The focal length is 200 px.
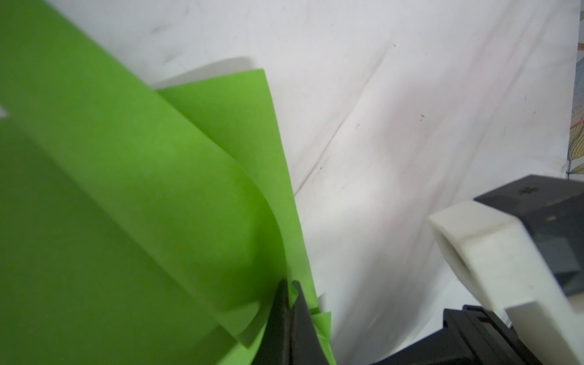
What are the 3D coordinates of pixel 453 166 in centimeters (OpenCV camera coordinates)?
(12.7, -0.8, 15.8)

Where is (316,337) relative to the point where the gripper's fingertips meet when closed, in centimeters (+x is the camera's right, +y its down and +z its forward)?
(0.9, -0.4, -3.0)

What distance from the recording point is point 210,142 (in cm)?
7.2

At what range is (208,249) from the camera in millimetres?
77

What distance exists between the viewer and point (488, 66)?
0.551 ft

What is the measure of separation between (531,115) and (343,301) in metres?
0.298

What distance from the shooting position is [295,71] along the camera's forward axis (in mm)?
85

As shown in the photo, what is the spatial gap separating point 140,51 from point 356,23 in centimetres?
9.1

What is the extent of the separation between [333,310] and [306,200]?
0.214ft

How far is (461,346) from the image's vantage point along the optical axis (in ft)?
0.352

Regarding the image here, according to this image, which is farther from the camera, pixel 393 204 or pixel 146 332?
pixel 393 204

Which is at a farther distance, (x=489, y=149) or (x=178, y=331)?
(x=489, y=149)

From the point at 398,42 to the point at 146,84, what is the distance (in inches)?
4.88

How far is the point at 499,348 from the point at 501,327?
0.016 metres

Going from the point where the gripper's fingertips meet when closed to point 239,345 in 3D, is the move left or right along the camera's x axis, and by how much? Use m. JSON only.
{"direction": "left", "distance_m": 0.020}

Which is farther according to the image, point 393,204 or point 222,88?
point 393,204

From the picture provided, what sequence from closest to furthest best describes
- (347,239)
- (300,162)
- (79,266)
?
(79,266), (300,162), (347,239)

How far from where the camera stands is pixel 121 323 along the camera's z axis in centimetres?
6.6

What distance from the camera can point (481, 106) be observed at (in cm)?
17.0

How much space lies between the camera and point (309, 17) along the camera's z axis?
85 millimetres

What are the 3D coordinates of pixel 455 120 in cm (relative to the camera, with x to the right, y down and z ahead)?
(12.4, -4.0, 15.2)

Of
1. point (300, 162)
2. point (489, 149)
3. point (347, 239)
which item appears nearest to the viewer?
point (300, 162)

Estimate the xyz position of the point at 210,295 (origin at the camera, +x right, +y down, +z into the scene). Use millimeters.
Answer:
(-30, 43, 79)

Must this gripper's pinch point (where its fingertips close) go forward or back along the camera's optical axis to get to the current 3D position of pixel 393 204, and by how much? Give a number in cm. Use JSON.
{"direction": "forward", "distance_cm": 3.4}

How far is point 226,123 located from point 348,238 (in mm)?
84

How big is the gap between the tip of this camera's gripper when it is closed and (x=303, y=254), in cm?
1.9

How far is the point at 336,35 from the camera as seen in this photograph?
9.3cm
